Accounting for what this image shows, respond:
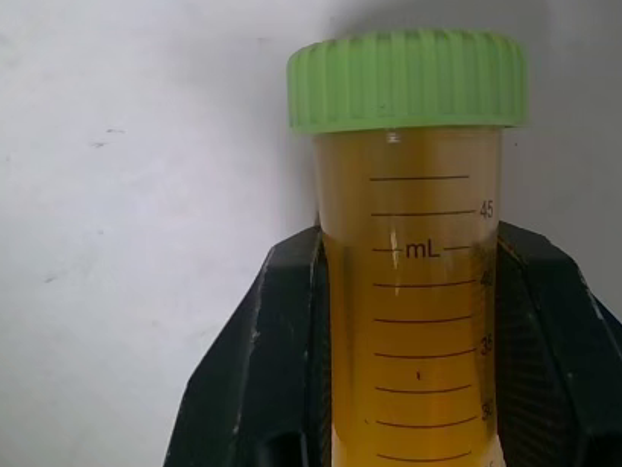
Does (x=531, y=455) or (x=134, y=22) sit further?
(x=134, y=22)

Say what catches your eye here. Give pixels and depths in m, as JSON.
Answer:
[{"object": "yellow tube", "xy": [420, 323], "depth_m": 0.081}]

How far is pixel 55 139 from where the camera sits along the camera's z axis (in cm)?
10.2

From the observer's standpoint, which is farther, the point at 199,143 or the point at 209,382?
the point at 199,143

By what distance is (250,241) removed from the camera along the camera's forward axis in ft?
0.343

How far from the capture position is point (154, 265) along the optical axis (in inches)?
4.18

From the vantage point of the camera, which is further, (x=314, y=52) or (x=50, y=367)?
(x=50, y=367)

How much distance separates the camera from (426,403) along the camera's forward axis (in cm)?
8.4

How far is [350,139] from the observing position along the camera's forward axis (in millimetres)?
79

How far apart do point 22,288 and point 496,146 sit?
8.3 centimetres

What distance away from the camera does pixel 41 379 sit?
110 mm

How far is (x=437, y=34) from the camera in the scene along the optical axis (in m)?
0.071

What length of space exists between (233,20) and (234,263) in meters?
0.041

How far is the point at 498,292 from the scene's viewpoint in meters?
0.086

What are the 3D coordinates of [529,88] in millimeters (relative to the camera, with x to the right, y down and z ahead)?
(36, -24, 97)

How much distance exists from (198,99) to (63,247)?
35 millimetres

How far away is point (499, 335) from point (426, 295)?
13 millimetres

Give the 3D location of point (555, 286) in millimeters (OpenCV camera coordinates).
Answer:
(30, 7, 74)
